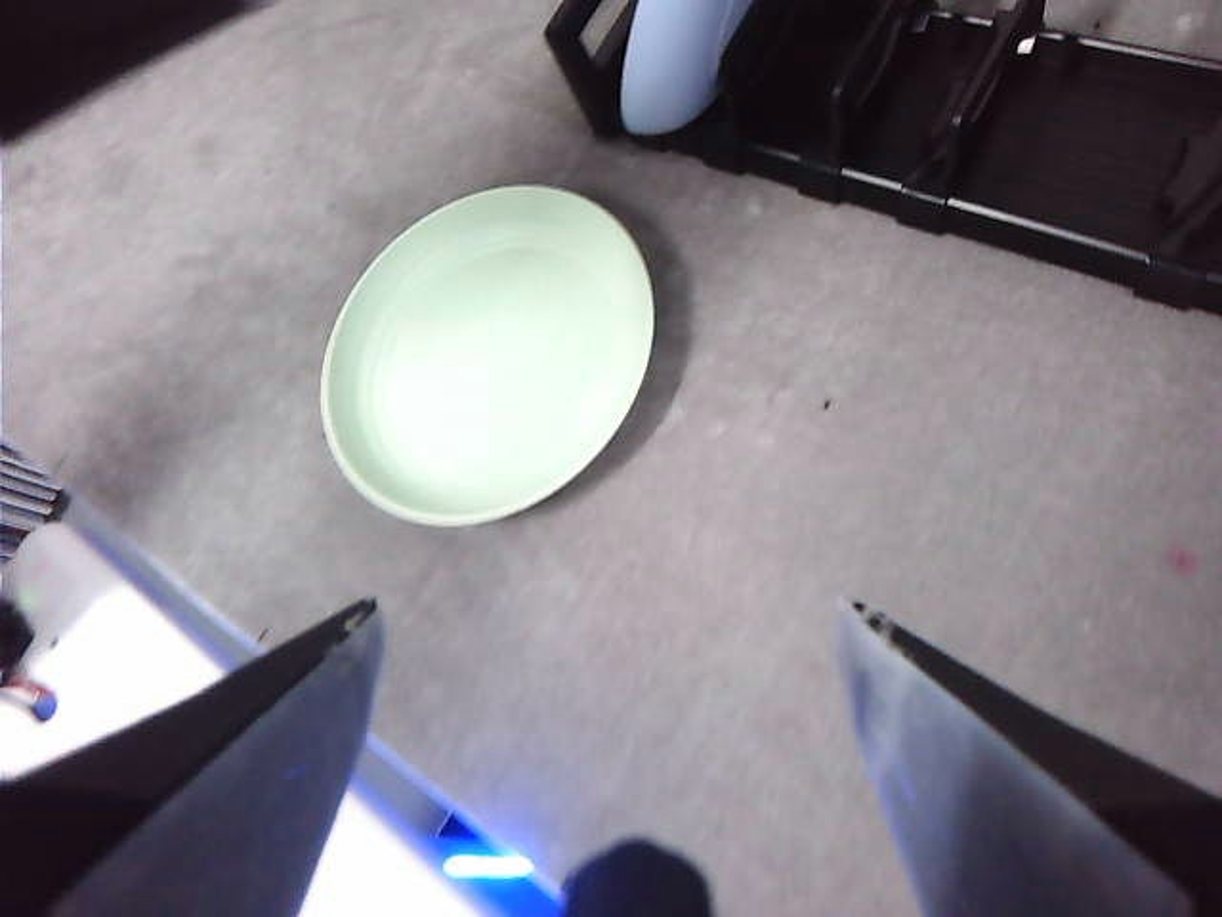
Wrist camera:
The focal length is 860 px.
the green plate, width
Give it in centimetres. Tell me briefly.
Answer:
I'd put it at 20.2 cm.
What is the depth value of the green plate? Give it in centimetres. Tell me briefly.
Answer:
49.2 cm.
